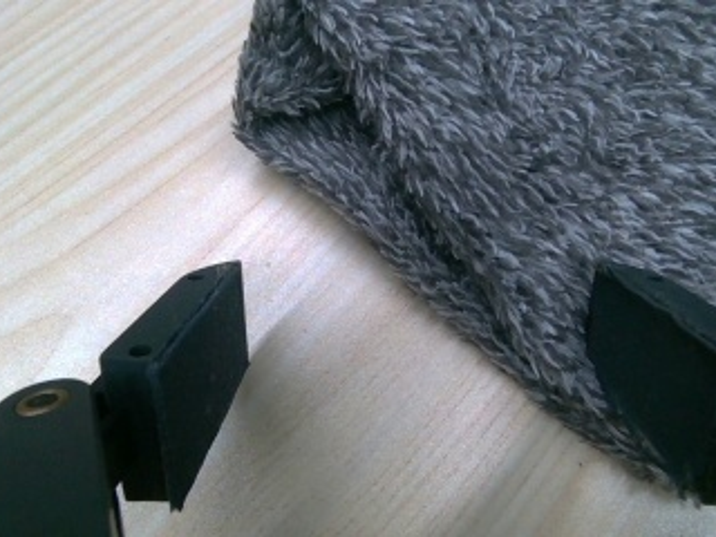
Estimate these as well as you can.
Input: Tell me how far into the scene the surface at (70,204) sits, measured from the camera.
Output: Looks like 5.1 inches.
Input: how far apart the surface at (580,278) and the surface at (439,352)
Output: It comes to 1.3 inches.
Input: How far is the surface at (70,204) away from the surface at (135,500)?
Output: Best guess: 3.5 inches.
Input: I'd like the distance from the camera to the surface at (222,515).
Output: The surface at (222,515) sits about 3.8 inches away.
